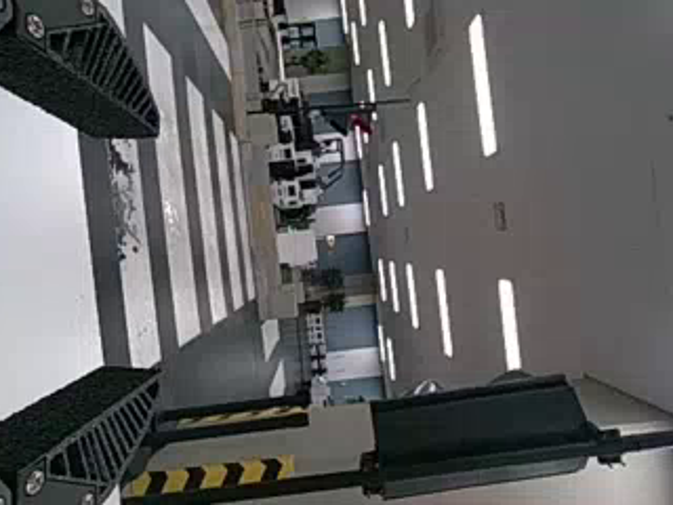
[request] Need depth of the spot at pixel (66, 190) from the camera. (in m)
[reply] 0.578 m
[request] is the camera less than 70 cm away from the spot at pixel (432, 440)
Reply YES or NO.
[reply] NO
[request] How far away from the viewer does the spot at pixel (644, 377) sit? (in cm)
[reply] 245.6 cm
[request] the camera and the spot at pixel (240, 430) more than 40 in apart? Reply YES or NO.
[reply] YES
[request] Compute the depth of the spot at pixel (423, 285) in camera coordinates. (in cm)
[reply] 794.7 cm
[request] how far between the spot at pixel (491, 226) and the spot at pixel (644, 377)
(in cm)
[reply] 221.8 cm
